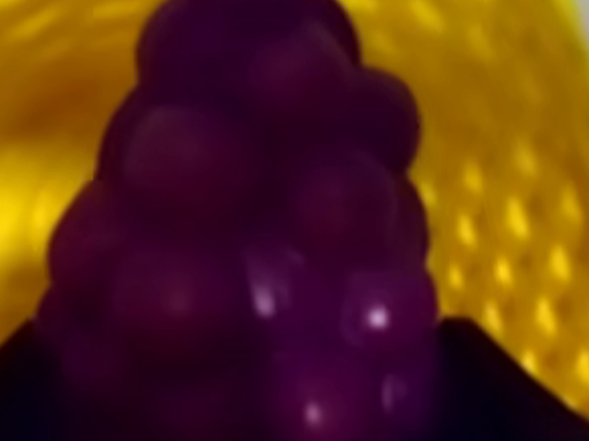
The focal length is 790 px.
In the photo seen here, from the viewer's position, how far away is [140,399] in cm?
10.0

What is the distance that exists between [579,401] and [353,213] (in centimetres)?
12.7

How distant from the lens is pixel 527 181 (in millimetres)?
194

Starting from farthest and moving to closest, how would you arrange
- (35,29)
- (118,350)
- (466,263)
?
(466,263) → (35,29) → (118,350)

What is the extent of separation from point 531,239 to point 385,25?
0.231ft

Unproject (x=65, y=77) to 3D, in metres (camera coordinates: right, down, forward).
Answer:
(-0.066, -0.041, 0.220)

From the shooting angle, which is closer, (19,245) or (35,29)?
(35,29)

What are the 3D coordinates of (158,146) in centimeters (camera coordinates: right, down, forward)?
(-1.7, -0.9, 9.9)

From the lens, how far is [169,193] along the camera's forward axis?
9.9 centimetres

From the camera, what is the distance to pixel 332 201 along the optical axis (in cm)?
10.1

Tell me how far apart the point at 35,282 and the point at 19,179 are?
3.2 cm

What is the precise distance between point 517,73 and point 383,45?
0.046m

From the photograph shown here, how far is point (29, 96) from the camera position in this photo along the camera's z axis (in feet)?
0.713

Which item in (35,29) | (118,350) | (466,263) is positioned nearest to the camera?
(118,350)

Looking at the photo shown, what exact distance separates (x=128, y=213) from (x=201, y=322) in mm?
18

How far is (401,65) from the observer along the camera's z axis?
218mm

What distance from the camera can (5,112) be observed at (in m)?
0.216

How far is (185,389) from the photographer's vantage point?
0.322 feet

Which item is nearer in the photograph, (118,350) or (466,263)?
(118,350)

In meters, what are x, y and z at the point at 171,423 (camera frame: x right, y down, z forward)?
(-0.016, 0.026, 0.099)

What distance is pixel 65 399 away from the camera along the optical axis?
0.349 feet

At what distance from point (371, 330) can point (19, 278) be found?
0.511 ft
